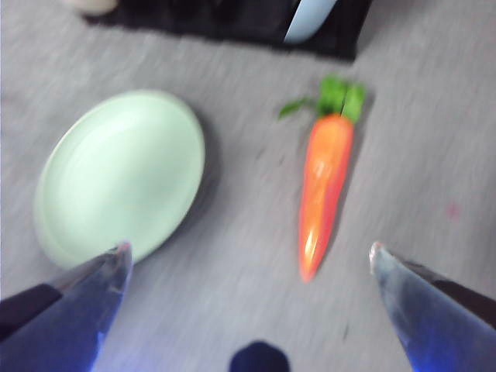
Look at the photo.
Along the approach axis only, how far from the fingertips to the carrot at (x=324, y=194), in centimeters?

Approximately 16.3 cm.

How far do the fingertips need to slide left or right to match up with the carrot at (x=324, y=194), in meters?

Right 0.061 m.

